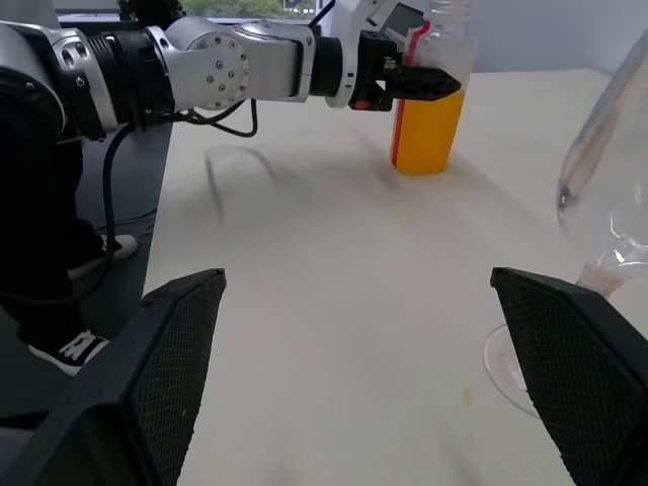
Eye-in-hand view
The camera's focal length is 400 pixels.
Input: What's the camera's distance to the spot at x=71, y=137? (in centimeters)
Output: Approximately 27.8 centimeters.
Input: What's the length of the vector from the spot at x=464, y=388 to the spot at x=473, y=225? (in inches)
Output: Approximately 6.8 inches.
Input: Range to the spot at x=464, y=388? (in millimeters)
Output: Approximately 223 millimeters.
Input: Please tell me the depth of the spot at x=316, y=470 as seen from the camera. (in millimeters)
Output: Approximately 186 millimeters.
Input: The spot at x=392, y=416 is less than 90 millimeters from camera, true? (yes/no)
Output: No.
